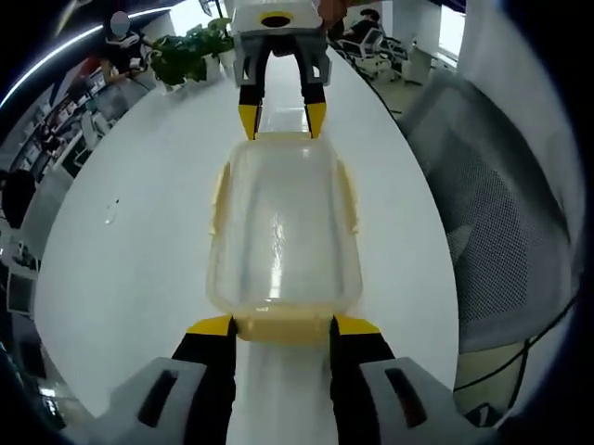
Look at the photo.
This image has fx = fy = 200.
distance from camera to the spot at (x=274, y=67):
579 millimeters
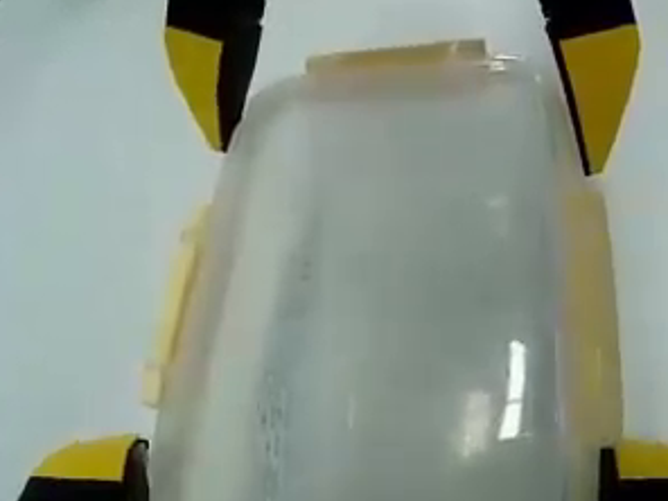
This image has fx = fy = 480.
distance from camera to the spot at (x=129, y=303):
240 millimeters
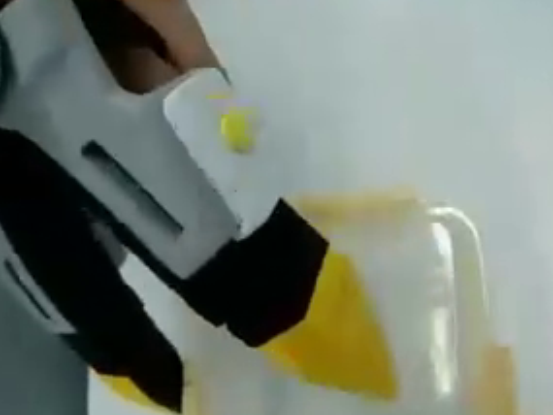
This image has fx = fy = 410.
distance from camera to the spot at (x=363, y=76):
284 millimeters
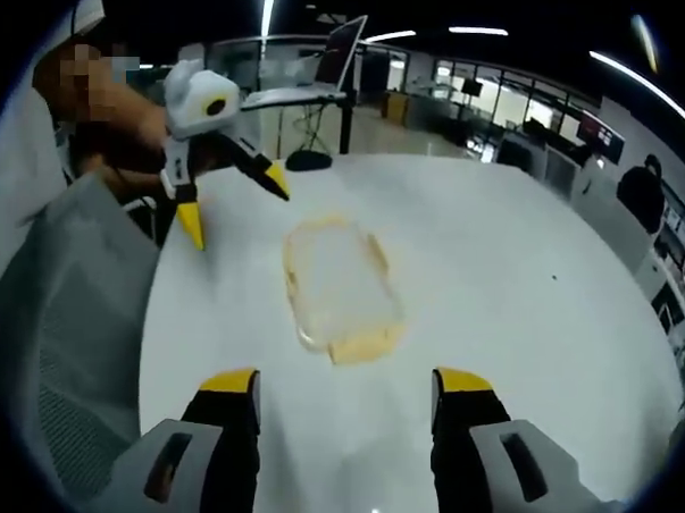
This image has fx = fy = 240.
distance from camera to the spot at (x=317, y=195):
408 millimeters
